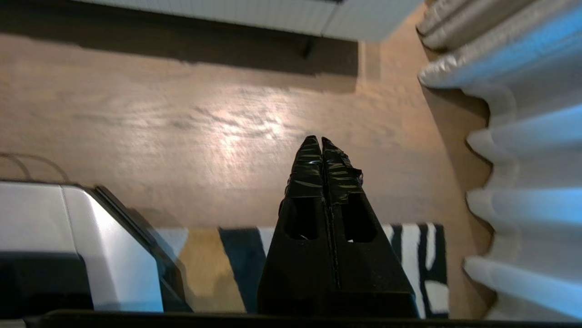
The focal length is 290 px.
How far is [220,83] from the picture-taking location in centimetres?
71.2

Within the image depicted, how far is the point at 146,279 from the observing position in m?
0.433

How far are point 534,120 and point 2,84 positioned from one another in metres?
1.188

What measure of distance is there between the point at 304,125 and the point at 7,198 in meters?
0.567

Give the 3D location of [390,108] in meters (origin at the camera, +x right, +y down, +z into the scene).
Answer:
(0.270, -0.157, 0.810)

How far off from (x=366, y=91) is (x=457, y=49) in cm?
28.3

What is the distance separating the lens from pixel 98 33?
0.670m

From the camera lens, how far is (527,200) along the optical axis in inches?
26.40

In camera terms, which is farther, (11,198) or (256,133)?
(256,133)

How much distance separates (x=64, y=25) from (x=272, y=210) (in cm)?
63.7

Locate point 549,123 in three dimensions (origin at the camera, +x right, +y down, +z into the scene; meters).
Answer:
(0.565, -0.090, 0.635)

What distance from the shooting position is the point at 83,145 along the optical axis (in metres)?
0.642

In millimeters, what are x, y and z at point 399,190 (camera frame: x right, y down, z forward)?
(288, 69, 789)

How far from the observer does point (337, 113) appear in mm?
773

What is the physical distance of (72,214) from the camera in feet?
1.349

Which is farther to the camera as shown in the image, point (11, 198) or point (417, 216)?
point (417, 216)

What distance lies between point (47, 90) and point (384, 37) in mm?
760

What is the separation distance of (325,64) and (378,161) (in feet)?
0.972

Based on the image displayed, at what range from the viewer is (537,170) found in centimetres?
71.0

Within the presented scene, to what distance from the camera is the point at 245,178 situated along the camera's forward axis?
70.0 cm

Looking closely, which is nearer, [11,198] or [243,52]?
[11,198]
